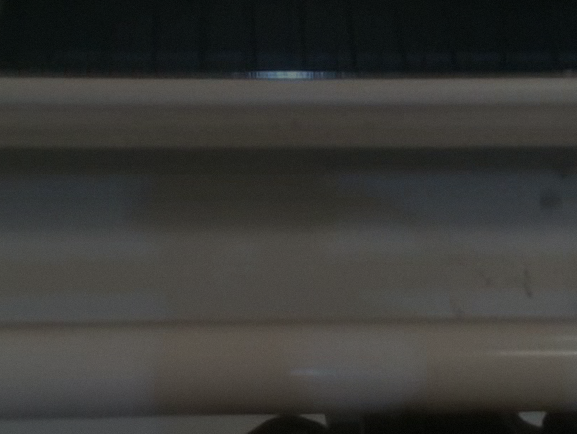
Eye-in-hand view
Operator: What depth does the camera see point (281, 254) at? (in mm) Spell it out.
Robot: Three hundred ninety-four millimetres.
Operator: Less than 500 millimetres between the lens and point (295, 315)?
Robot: Yes.
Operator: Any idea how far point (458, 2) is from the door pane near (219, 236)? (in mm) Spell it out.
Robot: Two hundred seventeen millimetres.
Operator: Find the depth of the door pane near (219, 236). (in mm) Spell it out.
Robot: Three hundred ninety-nine millimetres.
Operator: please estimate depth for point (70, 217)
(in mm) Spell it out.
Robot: Four hundred millimetres.
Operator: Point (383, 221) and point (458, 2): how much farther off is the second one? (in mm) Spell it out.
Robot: One hundred millimetres.
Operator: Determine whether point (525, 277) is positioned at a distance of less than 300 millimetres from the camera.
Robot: No.
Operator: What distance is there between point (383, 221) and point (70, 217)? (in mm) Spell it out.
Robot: One hundred forty-eight millimetres.
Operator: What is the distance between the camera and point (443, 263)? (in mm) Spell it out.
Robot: Three hundred ninety-six millimetres.
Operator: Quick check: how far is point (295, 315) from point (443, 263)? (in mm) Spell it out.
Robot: Seventy-four millimetres.
